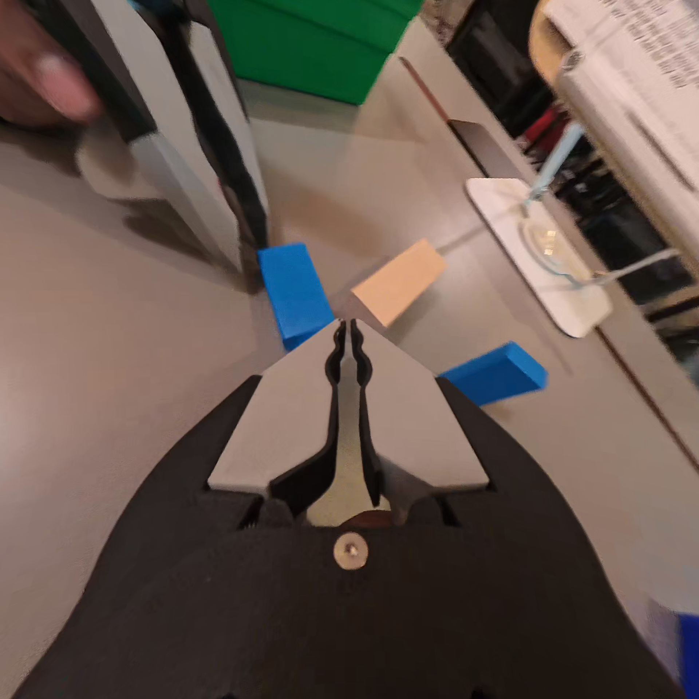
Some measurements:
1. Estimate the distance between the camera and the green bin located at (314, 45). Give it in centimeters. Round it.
24 cm
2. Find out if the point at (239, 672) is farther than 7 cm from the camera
nope
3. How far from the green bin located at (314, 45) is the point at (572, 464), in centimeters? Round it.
40 cm
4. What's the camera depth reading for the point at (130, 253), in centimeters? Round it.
15 cm
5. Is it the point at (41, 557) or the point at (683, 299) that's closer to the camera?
the point at (41, 557)
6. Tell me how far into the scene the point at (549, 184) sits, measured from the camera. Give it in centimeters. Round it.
237 cm
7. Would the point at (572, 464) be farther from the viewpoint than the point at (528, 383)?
yep
